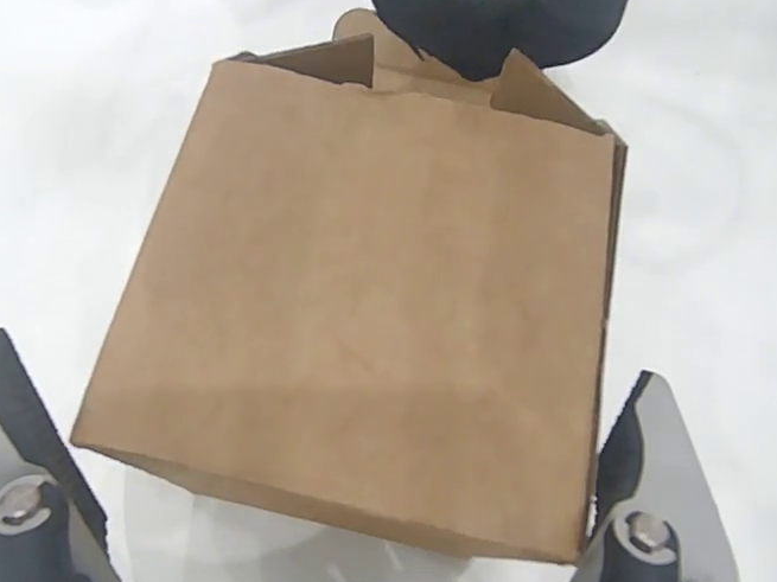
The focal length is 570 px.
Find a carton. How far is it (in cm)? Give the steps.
Location: (367, 307)
Endpoints: (152, 220), (606, 331)
Size in pixels = √((606 − 152)² + (331 − 220)²) = 467 px
True size ≈ 8.4 cm
Distance = focal length × true size / size in pixels = 570 × 8.4 / 467 = 10.3 cm
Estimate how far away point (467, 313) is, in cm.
10.0
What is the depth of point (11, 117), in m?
0.21
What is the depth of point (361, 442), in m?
0.09
